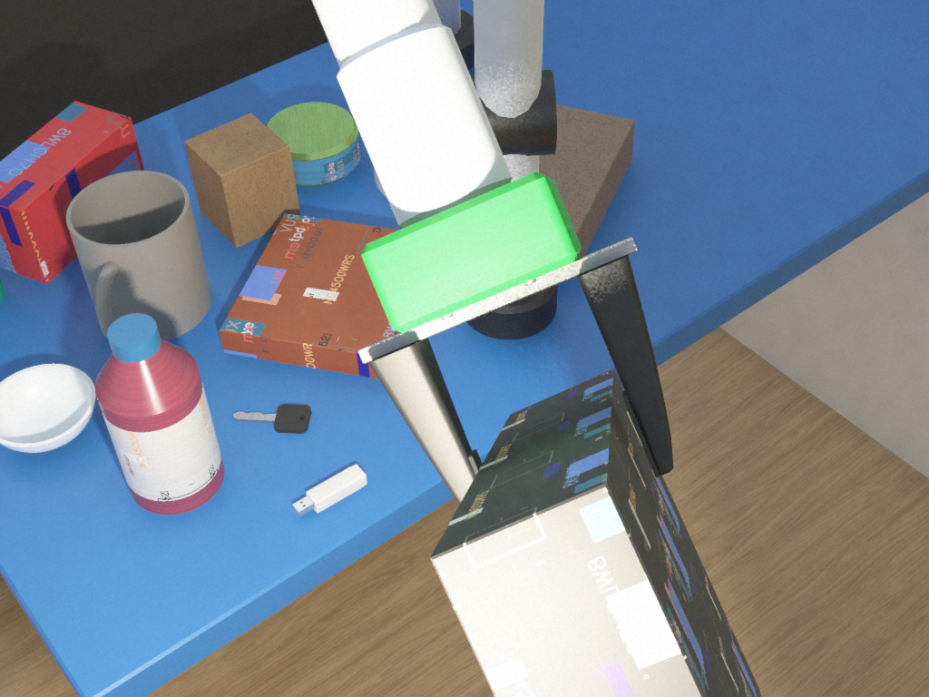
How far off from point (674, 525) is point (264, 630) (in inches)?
47.90

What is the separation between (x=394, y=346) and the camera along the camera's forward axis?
1.618 ft

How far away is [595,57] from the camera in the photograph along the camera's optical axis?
121.4 centimetres

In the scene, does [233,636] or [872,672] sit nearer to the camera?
[233,636]

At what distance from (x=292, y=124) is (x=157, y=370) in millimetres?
388

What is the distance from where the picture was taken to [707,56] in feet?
3.968

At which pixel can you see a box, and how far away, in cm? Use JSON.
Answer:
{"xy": [310, 299], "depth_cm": 94.5}

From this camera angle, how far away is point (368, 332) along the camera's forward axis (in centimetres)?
91.8

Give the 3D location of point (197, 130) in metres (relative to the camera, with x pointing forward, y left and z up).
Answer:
(1.149, 0.246, 0.201)

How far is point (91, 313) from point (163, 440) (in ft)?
0.774

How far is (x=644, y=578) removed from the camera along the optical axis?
1.182 feet

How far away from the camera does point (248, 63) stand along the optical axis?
1.534 m

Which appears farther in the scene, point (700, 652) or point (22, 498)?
point (22, 498)

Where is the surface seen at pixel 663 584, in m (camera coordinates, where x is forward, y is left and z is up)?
(0.391, -0.062, -0.074)

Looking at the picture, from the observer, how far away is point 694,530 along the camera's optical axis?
1.769m

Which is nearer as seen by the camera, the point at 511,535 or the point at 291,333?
the point at 511,535

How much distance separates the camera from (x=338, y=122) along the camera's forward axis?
1.090 m

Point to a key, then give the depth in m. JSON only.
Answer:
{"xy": [282, 418], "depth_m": 0.889}

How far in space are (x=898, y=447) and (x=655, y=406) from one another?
1482 mm
